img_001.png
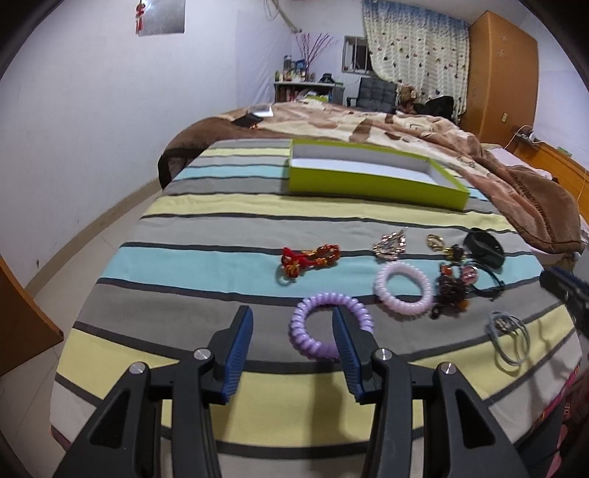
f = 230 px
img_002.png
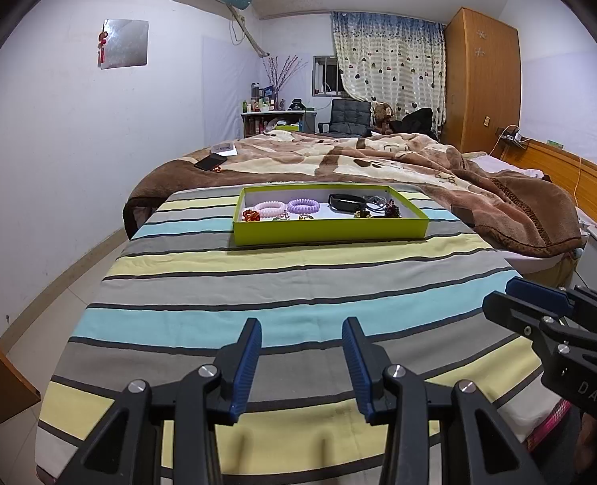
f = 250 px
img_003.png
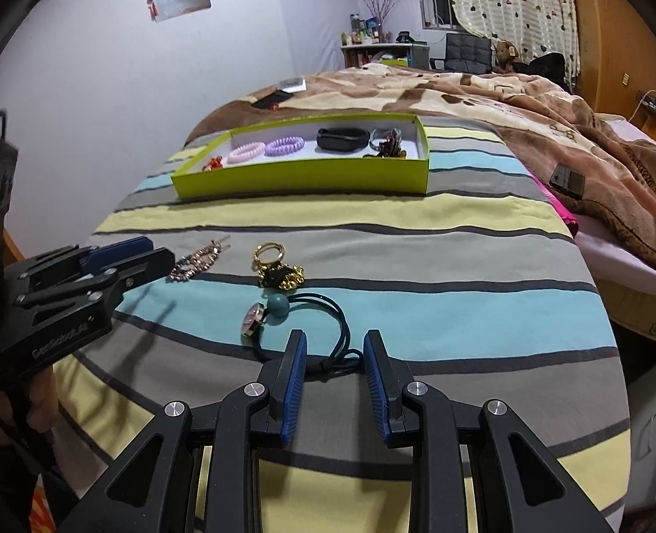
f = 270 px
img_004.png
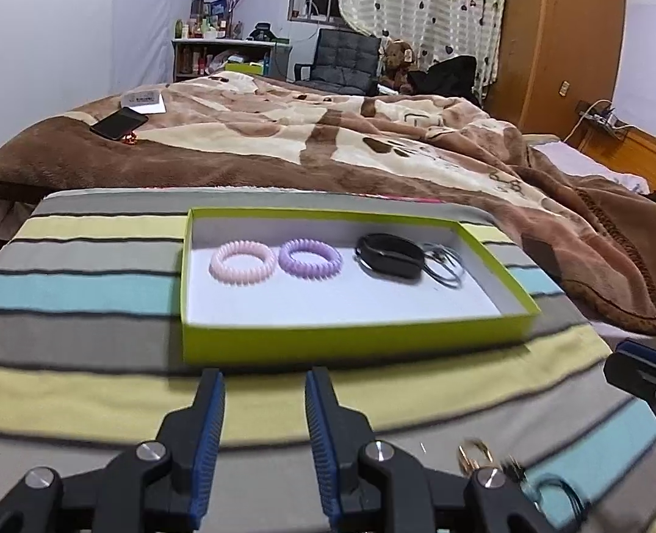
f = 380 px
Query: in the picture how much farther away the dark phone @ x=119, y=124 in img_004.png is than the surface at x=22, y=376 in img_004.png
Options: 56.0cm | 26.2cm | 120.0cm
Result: 56.0cm
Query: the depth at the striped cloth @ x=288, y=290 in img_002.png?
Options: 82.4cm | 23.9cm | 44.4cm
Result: 23.9cm
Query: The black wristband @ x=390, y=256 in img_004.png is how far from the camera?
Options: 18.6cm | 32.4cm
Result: 32.4cm
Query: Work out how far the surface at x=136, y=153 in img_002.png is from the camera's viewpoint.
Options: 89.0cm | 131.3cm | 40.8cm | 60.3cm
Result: 131.3cm
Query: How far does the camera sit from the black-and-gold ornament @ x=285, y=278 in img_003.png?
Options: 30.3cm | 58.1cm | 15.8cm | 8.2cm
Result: 15.8cm
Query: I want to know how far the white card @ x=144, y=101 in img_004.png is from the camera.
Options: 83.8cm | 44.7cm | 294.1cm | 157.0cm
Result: 83.8cm
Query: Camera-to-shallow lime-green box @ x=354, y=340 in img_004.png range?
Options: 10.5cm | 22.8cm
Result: 22.8cm
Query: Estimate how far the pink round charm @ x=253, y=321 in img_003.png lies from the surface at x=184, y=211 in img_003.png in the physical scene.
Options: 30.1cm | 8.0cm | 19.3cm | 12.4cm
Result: 19.3cm
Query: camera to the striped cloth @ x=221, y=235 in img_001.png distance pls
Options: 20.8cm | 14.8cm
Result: 20.8cm
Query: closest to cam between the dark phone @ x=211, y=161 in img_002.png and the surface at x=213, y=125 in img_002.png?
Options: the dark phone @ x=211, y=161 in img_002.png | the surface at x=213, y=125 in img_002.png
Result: the dark phone @ x=211, y=161 in img_002.png
